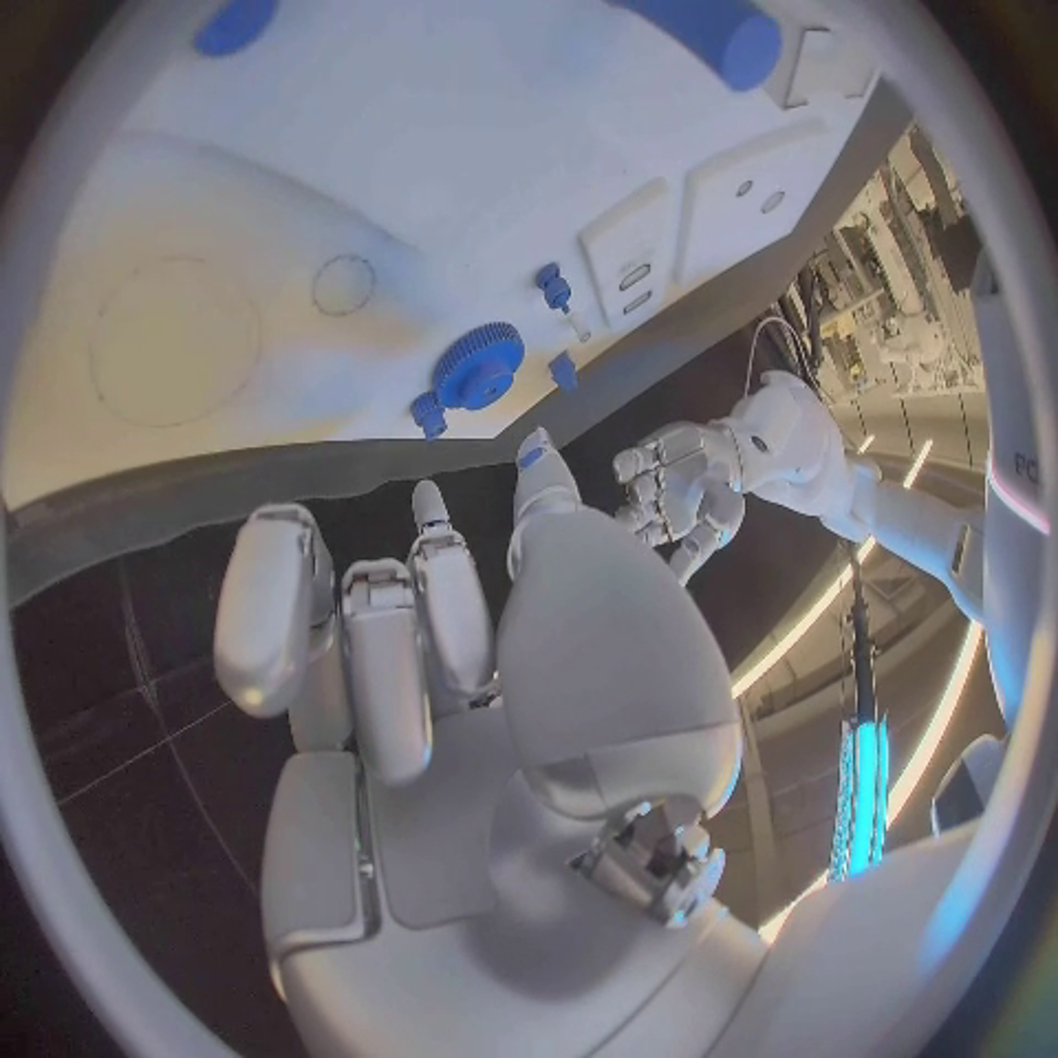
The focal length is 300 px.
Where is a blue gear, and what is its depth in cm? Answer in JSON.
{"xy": [474, 369], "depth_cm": 15.8}
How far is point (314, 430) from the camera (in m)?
0.139
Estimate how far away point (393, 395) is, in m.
0.159
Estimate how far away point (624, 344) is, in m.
0.288
